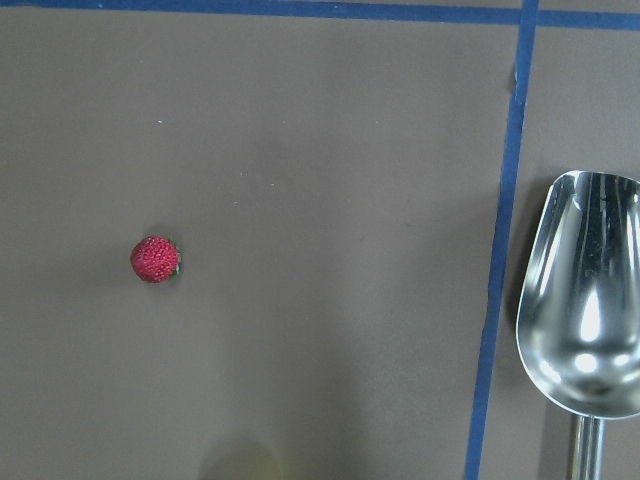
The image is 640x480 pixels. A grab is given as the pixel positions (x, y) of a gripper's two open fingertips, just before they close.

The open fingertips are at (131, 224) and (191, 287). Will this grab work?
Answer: Yes

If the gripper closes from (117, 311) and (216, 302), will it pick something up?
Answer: No

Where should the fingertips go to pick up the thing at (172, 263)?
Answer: [[147, 223], [173, 292]]

